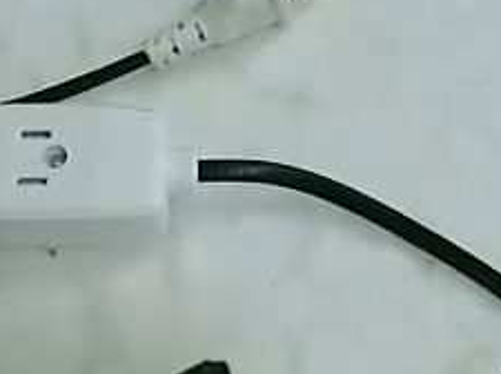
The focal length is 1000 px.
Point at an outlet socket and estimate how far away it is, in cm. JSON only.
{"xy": [61, 174], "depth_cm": 22.1}
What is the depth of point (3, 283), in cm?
23.3
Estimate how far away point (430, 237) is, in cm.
23.1
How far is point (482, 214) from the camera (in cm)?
23.5
